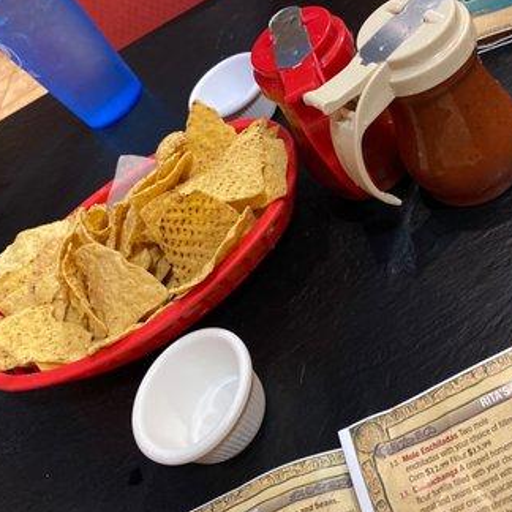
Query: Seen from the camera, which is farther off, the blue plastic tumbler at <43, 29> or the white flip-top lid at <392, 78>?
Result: The blue plastic tumbler, I'd say.
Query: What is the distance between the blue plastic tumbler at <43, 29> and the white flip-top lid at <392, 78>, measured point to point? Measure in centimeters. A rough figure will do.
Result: Looks like 37 cm.
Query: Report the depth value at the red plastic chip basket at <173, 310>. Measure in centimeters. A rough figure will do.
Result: The camera is 63 cm from the red plastic chip basket at <173, 310>.
